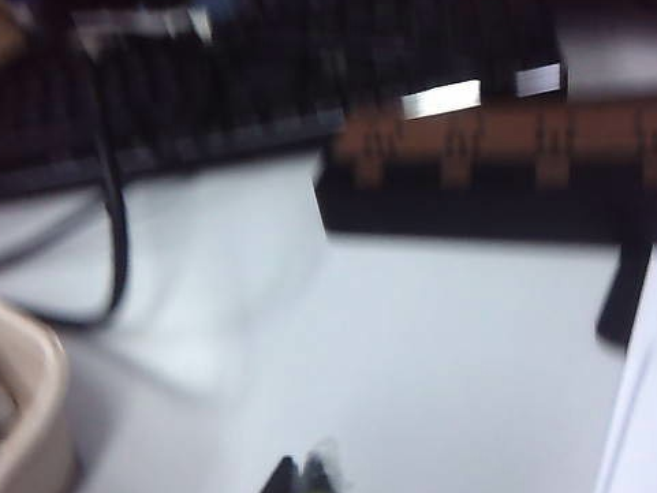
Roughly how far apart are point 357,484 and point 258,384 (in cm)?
6.2

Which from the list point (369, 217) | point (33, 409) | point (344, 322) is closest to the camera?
point (33, 409)

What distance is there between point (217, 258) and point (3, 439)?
120 mm

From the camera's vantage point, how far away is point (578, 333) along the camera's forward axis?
0.240 metres

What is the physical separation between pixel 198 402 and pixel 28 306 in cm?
12.8

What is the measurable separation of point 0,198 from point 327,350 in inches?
10.15

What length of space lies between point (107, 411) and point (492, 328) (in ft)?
0.534

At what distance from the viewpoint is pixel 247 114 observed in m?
0.355

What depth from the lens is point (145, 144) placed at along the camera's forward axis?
0.368 meters

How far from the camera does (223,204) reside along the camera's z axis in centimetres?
35.9

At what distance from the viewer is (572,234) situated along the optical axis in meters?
0.267

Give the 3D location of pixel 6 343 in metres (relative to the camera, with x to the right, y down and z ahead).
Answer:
(-0.127, 0.038, 0.255)

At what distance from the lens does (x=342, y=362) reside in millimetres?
257

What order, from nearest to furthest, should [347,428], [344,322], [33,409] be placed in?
[33,409]
[347,428]
[344,322]

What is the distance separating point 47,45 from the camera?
47.7cm

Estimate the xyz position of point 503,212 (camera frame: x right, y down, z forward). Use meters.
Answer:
(0.077, -0.015, 0.271)

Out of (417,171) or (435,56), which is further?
(435,56)

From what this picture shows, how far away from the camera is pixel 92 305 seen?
319 millimetres

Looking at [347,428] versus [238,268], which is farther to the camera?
[238,268]

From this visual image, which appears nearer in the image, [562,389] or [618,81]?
[562,389]

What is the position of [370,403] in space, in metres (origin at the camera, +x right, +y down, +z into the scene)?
(0.016, 0.060, 0.239)

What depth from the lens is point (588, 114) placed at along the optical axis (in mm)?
291

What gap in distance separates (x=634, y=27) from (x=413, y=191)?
0.241 metres
